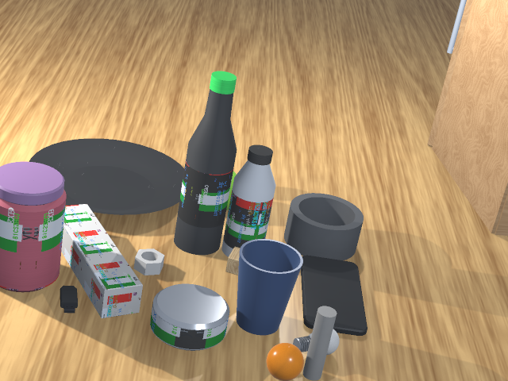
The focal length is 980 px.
> Could you estimate how far the ball seen at (285,361) is from the camera?
Roughly 1.01 m.
> Which one is more in the foreground, the can seen at (189,317) or the point at (417,194)?
The can seen at (189,317) is nearer the lens.
> Compared with the plug seen at (68,298), is the point at (487,16) farther from the camera? Write 1 for yes and 0 for no.
1
